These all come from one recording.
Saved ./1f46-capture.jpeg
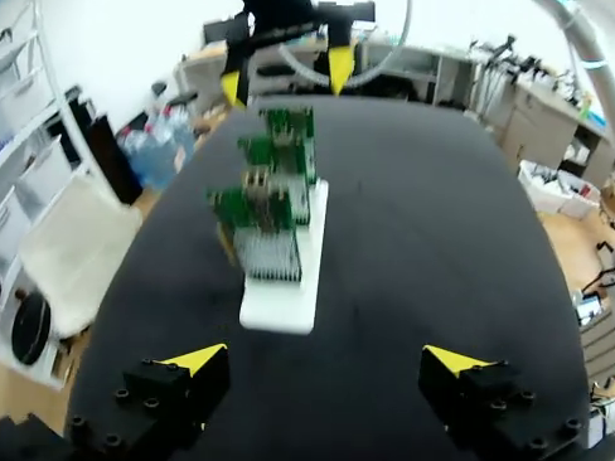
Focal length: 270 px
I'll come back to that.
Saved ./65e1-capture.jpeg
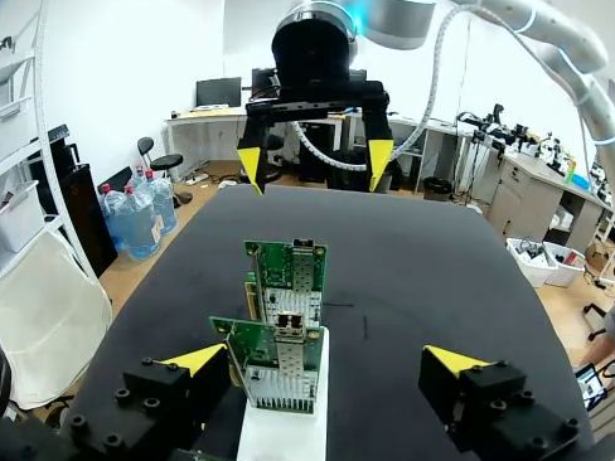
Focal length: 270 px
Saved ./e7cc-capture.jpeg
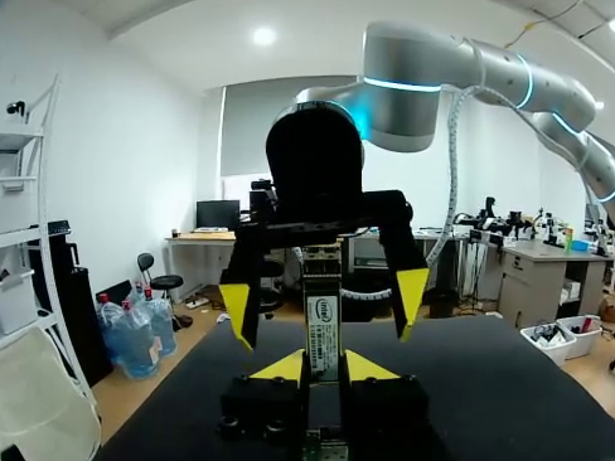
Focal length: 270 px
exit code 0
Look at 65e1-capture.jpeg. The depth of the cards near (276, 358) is 14.9 centimeters.
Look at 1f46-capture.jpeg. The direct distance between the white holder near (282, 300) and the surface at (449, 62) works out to 290.7 centimeters.
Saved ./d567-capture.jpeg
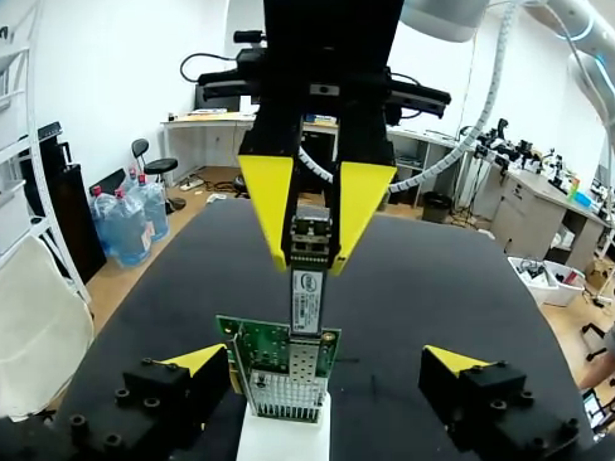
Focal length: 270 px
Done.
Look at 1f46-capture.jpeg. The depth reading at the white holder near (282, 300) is 27.7 centimeters.
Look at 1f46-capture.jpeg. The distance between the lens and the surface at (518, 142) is 144.6 centimeters.
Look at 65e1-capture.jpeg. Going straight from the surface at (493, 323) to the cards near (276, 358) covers 33.3 centimeters.
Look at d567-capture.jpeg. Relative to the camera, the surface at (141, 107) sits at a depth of 191.2 centimeters.
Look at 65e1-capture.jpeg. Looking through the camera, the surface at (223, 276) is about 38.3 centimeters away.
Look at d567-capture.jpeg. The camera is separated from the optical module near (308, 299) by 11.5 centimeters.
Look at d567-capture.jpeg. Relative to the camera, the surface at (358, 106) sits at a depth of 12.7 centimeters.
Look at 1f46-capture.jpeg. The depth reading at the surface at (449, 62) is 202.3 centimeters.
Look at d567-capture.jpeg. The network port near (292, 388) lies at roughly 15.4 centimeters from the camera.
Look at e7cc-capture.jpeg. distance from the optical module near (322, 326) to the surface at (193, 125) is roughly 339.9 centimeters
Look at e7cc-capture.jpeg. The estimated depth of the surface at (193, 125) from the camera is 288.6 centimeters.
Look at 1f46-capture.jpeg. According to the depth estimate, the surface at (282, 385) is 21.9 centimeters from the camera.
